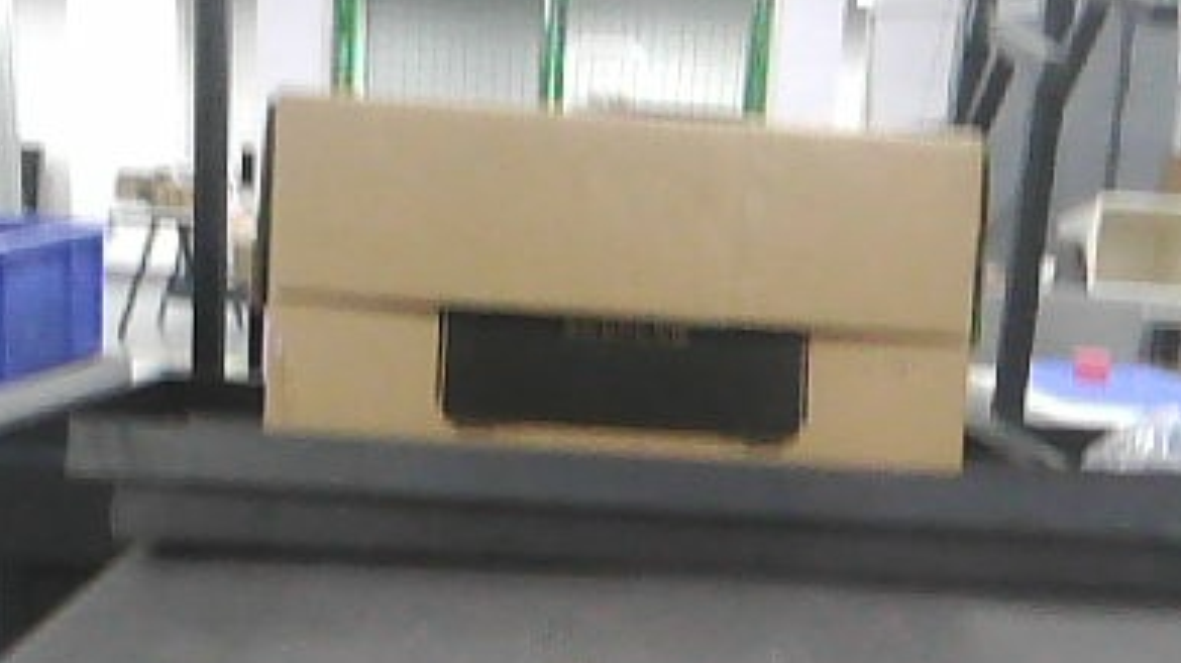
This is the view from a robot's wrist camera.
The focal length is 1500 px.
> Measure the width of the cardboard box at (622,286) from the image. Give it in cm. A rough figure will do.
The cardboard box at (622,286): about 21 cm.
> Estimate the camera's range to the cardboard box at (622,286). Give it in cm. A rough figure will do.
Estimated at 95 cm.
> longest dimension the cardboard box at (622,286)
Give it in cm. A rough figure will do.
About 46 cm, I think.
